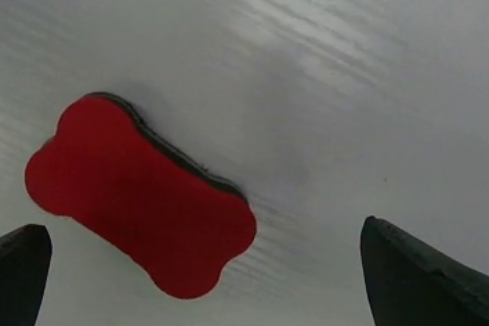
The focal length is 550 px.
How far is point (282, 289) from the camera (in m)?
0.205
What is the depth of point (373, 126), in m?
0.188
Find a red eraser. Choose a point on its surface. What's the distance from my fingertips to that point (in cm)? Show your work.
Where the fingertips would meet: pixel (204, 232), depth ≈ 14.9 cm
Red eraser: pixel (105, 171), depth ≈ 17.3 cm
Ahead = object depth − fingertip depth = 17.3 − 14.9 = 2.4 cm
Right of the fingertips ≈ -3.2 cm
Down from the fingertips ≈ -1.6 cm
Total distance = √(ahead² + right² + down²) = √(2.4² + (-3.2)² + (-1.6)²) = 4.3 cm
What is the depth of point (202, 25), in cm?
17.6
